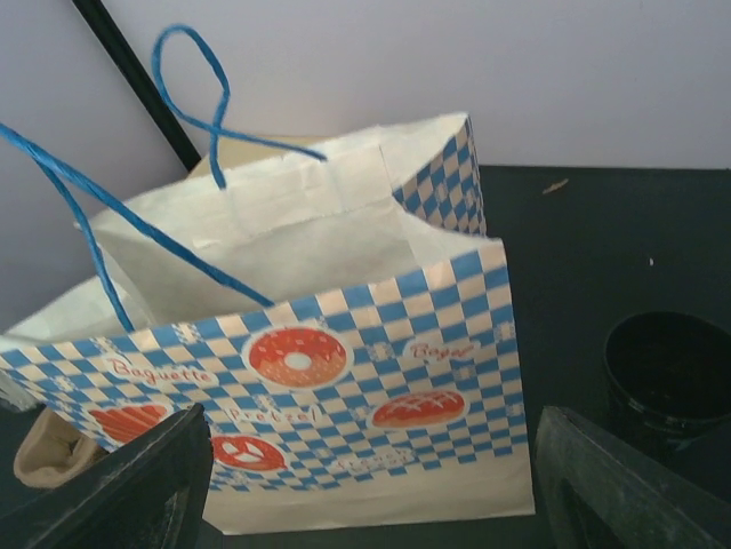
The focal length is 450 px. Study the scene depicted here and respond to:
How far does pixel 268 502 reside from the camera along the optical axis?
0.335m

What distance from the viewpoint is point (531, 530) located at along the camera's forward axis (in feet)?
1.134

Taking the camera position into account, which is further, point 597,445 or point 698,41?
point 698,41

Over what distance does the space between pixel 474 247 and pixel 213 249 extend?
0.216m

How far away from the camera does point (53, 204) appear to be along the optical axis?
2.446 ft

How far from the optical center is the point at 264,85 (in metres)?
0.736

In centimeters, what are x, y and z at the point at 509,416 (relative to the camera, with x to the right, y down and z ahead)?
(8.7, 8.2, 25.8)

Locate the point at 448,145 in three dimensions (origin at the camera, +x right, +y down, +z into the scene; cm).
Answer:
(4.8, -7.2, 24.7)

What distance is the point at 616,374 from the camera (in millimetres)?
362

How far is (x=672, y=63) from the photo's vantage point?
480 mm

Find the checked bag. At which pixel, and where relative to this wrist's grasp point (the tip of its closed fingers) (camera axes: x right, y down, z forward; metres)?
(343,378), offset (-0.011, 0.017, 0.125)

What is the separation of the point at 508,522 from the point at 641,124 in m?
0.481

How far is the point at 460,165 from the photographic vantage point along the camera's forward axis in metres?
0.265

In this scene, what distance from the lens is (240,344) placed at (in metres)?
0.205

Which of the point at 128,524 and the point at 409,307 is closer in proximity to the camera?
the point at 128,524

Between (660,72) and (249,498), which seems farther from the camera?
(660,72)

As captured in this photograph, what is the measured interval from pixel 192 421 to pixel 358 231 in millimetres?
251

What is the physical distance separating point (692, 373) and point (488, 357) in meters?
0.236
